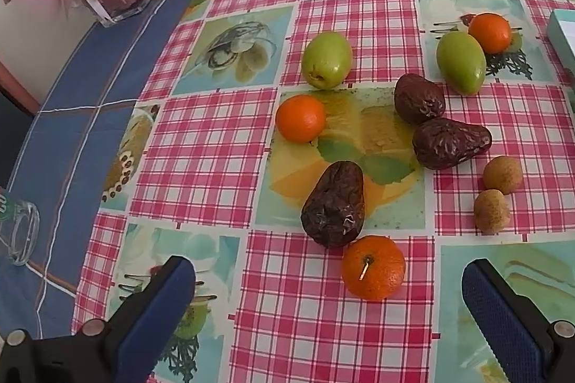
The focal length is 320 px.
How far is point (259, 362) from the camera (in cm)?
17.1
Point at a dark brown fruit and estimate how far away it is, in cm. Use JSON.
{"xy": [333, 210], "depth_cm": 17.7}
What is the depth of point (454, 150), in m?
0.186
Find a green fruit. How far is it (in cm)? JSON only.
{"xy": [461, 59], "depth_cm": 21.2}
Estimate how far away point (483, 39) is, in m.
0.230
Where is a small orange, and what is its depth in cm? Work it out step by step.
Pixel: (301, 116)
Edges: (275, 118), (325, 118)
Size in the image = 325 - 275 = 50 px
Physical size ~ 3.5 cm
Depth = focal length * physical size / size in the image = 320 * 3.5 / 50 = 22.4 cm
